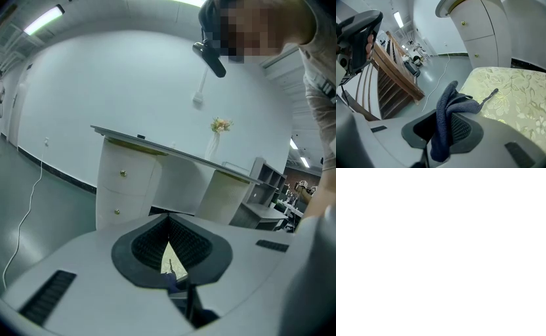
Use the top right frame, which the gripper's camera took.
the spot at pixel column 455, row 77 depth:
95.7 centimeters
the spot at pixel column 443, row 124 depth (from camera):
9.0 centimeters
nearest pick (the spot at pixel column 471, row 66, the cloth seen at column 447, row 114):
The cloth seen at column 447, row 114
